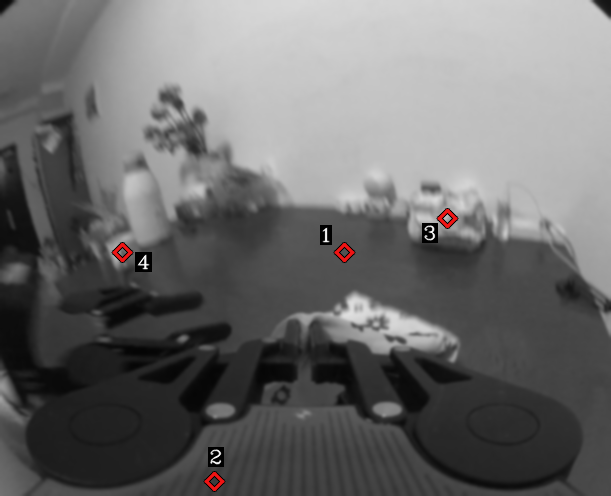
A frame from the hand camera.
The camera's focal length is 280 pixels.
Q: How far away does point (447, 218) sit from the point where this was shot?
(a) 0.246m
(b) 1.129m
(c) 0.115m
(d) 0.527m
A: d
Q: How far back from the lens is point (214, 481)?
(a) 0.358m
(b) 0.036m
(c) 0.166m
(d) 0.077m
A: b
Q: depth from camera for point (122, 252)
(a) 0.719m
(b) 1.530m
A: a
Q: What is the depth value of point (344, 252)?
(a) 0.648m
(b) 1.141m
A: a
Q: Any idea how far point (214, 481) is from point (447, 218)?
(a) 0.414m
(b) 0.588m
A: b
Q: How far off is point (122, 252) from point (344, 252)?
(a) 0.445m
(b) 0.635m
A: b
